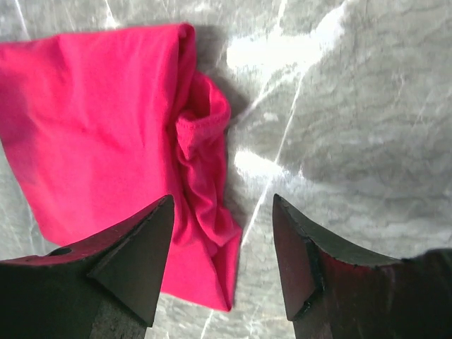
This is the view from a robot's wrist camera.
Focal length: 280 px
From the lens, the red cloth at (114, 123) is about 195 mm away.
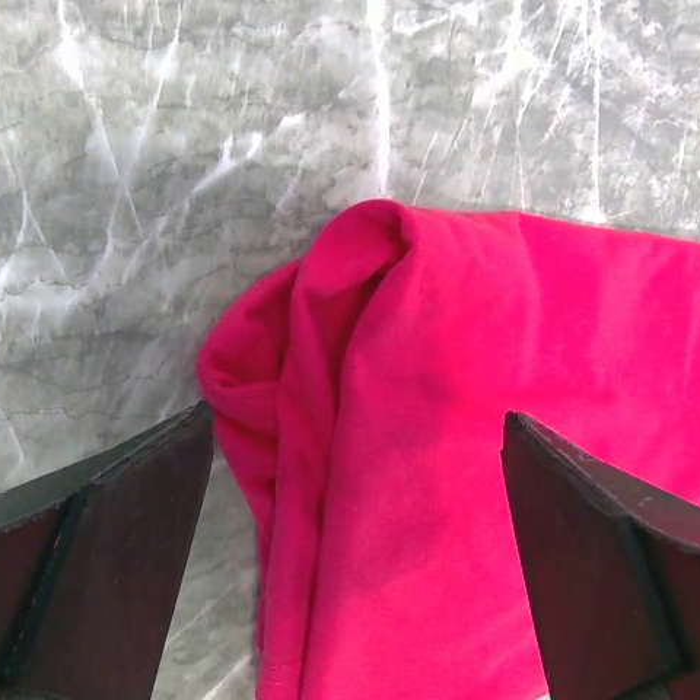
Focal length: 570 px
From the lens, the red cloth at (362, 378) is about 166 mm away.
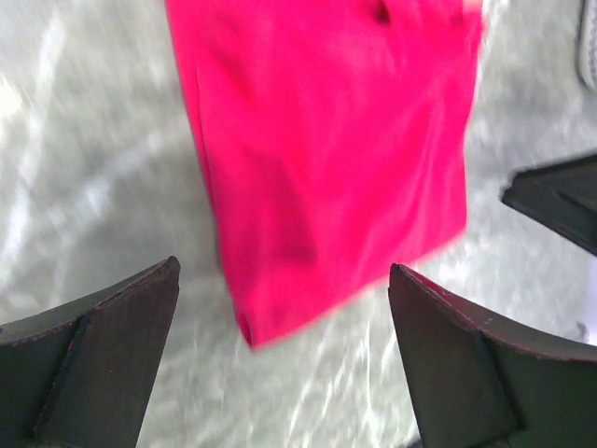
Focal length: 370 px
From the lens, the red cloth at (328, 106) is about 210 mm away.
